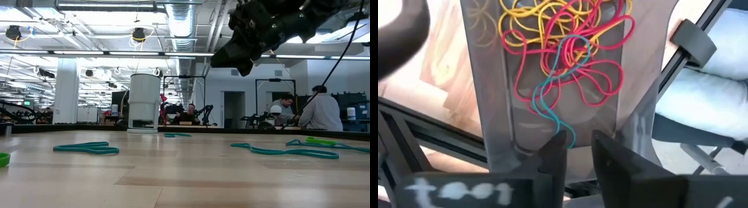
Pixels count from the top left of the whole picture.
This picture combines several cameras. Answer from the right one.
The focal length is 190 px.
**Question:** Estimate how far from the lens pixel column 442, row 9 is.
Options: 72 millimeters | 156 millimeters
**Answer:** 156 millimeters

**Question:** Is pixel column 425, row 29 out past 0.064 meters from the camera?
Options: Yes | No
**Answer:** Yes

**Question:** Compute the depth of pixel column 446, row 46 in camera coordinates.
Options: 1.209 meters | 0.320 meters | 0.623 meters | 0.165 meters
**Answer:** 0.165 meters

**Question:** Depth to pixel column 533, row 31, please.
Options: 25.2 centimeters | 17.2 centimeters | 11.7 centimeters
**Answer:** 17.2 centimeters

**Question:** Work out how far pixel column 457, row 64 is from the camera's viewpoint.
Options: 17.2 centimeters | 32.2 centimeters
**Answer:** 17.2 centimeters

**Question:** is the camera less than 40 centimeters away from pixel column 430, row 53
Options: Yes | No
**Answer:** Yes

